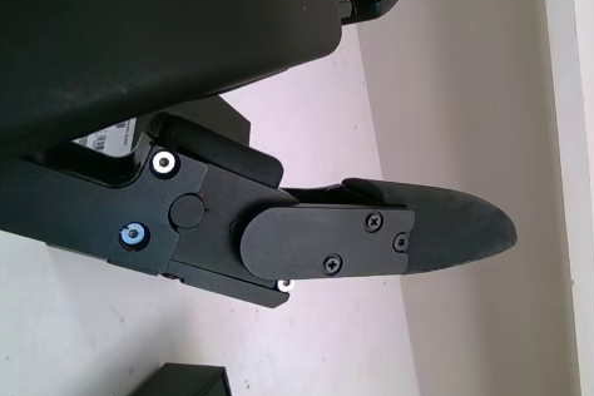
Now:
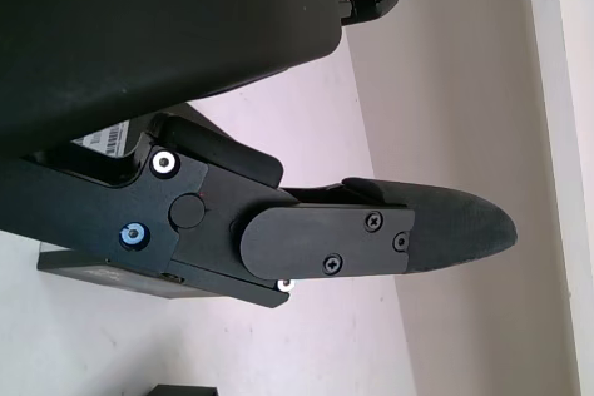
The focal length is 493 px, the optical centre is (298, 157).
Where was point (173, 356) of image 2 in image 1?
[181, 335]
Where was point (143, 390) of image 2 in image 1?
[151, 368]
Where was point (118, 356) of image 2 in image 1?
[126, 334]
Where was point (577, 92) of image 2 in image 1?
[587, 79]
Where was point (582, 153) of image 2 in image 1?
[590, 141]
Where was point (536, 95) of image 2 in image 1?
[546, 82]
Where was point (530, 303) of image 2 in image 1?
[533, 291]
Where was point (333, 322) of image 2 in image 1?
[338, 306]
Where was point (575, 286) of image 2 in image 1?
[579, 274]
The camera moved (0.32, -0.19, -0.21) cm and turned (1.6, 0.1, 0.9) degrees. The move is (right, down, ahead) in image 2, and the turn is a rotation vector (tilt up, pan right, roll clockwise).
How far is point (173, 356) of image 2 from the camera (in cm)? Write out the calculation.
Match in image 1: (181, 335)
Lens distortion: small
Corrected for the turn = (181, 335) rotated by (-1.6, -0.1, -0.9) degrees = (182, 353)
Parallax in x = 182 - 173 = 9 px, too small to triangulate
Depth ≈ 17.1 cm
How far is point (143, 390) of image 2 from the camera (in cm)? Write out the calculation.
Match in image 1: (151, 368)
Lens distortion: small
Corrected for the turn = (151, 368) rotated by (-1.6, -0.1, -0.9) degrees = (152, 387)
Parallax in x = 152 - 143 = 9 px, too small to triangulate
Depth ≈ 15.8 cm
